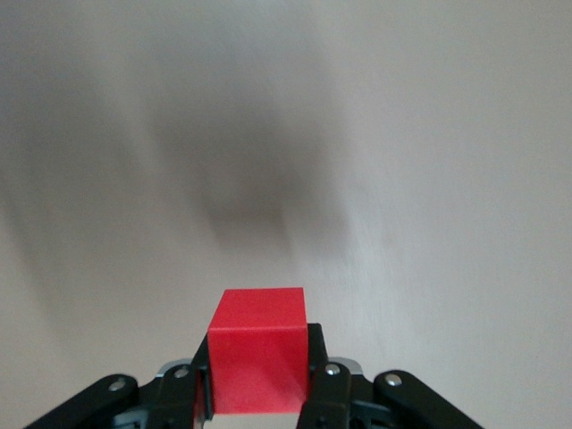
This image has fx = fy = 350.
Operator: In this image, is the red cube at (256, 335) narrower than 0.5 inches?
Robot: No
